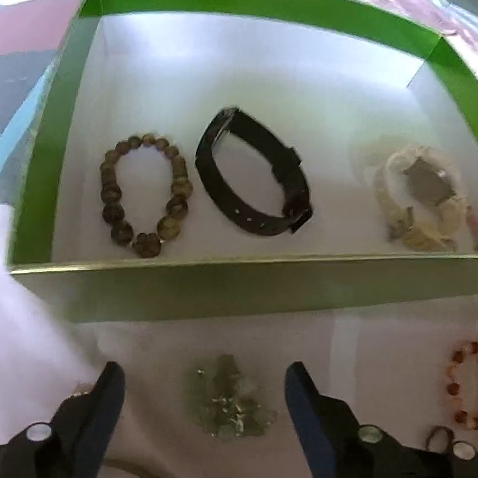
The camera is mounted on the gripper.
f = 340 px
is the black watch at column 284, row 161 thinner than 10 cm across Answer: yes
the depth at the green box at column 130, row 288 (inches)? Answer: 4.1
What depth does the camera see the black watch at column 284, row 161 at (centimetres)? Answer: 17.4
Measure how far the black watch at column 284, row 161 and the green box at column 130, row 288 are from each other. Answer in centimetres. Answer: 11.8
